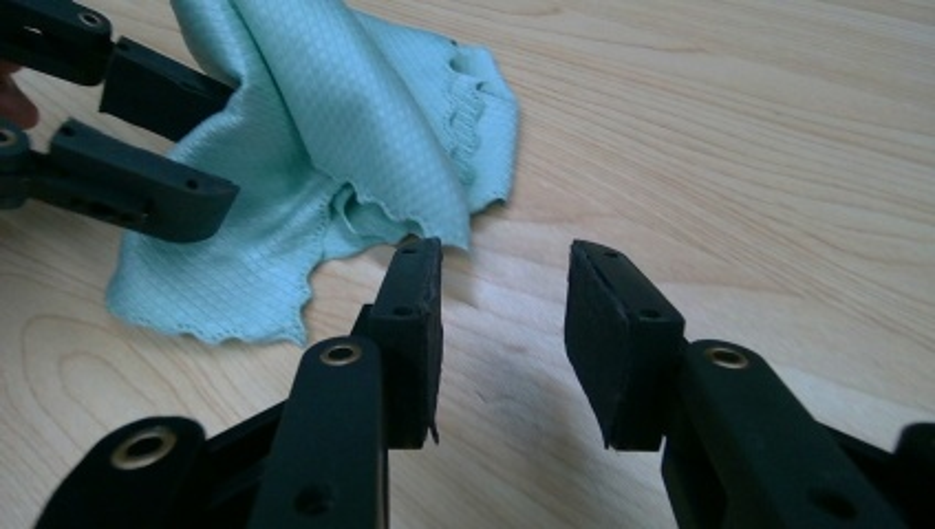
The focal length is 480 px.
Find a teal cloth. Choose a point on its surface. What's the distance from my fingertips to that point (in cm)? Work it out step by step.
Where the fingertips would meet: at (504, 301), depth ≈ 11.2 cm
Teal cloth: at (358, 137), depth ≈ 13.4 cm
Forward = object depth − fingertip depth = 13.4 − 11.2 = 2.2 cm
Right of the fingertips ≈ -3.9 cm
Down from the fingertips ≈ -4.4 cm
Straight-line distance = √(forward² + right² + down²) = √(2.2² + (-3.9)² + (-4.4)²) = 6.3 cm
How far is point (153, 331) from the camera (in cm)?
14.3
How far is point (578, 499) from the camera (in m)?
0.110
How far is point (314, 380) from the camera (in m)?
0.064
